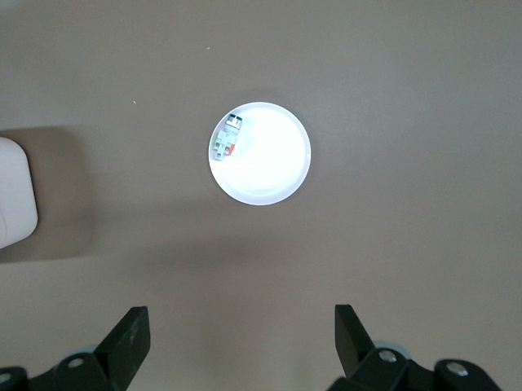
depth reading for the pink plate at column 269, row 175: 58.9 cm.
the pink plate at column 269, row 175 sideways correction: Right 2.7 cm.
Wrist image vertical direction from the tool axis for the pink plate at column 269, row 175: Up.
